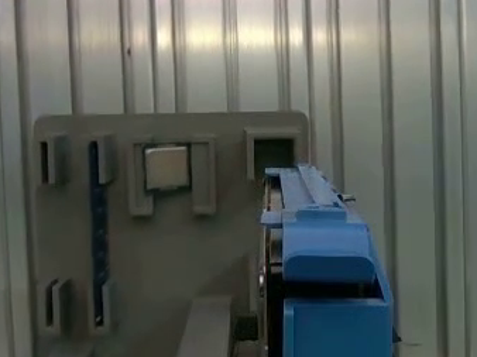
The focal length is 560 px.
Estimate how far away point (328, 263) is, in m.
0.109
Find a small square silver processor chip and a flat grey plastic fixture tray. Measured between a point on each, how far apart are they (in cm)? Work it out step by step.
Small square silver processor chip: at (165, 167), depth ≈ 41.7 cm
Flat grey plastic fixture tray: at (178, 278), depth ≈ 42.9 cm
Difference in the image plane ≈ 8.7 cm
Depth difference = 42.9 − 41.7 = 1.2 cm
Distance = √(difference in the image plane² + depth difference²) = √(8.7² + 1.2²) = 8.8 cm
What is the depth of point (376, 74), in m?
0.439
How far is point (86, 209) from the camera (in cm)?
42.1
